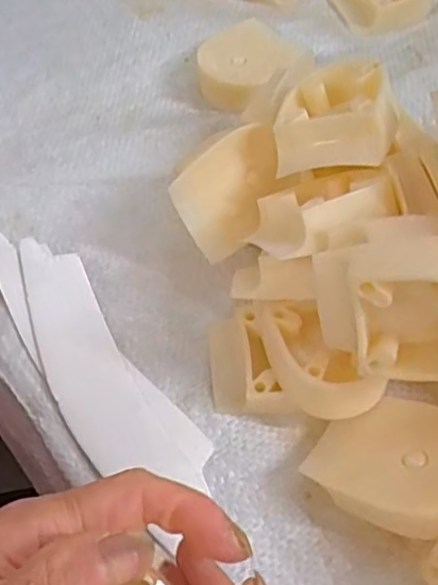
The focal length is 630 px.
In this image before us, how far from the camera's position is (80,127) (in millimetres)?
358

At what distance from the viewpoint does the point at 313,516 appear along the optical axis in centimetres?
26.3

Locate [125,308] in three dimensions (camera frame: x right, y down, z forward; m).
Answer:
(-0.046, 0.008, 0.303)

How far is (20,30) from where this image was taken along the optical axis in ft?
1.310

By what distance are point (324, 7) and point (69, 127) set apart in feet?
0.648

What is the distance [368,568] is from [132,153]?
0.233 metres

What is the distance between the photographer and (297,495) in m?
0.265

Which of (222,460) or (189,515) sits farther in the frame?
(222,460)

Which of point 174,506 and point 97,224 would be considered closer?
point 174,506

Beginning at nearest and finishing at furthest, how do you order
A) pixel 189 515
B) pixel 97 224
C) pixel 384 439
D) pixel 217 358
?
1. pixel 189 515
2. pixel 384 439
3. pixel 217 358
4. pixel 97 224

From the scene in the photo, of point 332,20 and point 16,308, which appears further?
point 332,20

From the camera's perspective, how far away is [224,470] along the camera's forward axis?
26.8 cm

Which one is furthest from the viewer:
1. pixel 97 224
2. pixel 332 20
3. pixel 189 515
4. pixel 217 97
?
pixel 332 20

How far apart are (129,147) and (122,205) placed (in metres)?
0.038

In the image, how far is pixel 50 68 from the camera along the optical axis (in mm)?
382

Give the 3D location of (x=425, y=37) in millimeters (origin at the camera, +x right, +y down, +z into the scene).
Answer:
(132, -163, 409)

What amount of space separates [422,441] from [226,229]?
12.4 centimetres

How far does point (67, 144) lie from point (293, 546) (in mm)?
237

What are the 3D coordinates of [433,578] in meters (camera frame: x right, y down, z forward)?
(0.077, 0.104, 0.233)

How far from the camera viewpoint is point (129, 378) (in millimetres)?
284

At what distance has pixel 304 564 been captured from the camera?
0.829 ft

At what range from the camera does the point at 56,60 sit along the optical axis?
0.385 m
